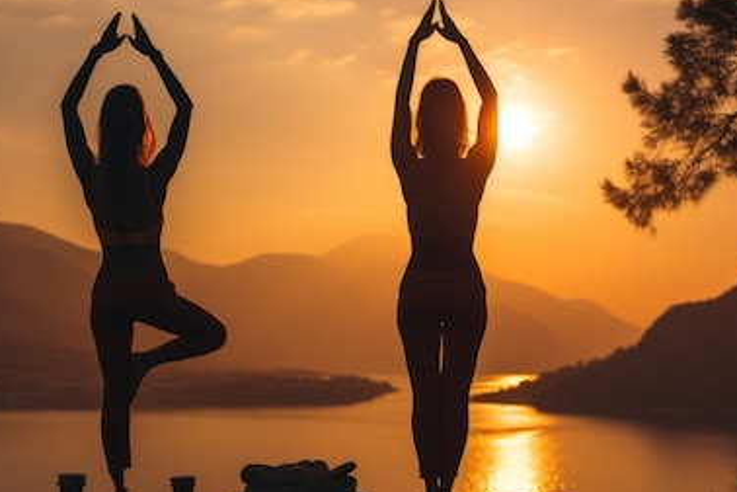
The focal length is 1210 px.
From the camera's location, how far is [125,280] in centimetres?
862

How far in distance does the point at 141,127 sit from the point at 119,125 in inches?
5.9

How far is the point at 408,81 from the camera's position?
354 inches

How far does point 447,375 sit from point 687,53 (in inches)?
210

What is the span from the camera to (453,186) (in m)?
8.90

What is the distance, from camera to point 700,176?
1268cm

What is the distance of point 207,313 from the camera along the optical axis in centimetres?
878

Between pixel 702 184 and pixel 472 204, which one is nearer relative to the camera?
pixel 472 204

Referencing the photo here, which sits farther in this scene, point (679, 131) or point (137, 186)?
point (679, 131)

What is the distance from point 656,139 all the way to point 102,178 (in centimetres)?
656

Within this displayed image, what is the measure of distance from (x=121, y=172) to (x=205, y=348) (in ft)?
4.52

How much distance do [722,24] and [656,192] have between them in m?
1.90

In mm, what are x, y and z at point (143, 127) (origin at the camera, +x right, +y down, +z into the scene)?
(-1585, -832, 8662)

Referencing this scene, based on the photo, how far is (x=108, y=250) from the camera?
8.70m

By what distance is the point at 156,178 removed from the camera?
28.4 ft

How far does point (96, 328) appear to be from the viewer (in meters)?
8.75

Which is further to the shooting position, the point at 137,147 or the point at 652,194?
the point at 652,194

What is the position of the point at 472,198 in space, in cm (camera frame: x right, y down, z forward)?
(77, -35, 895)

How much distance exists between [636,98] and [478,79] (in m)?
4.30

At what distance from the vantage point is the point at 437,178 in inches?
352

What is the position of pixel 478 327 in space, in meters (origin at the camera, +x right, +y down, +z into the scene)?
(0.82, 0.60, 8.97)
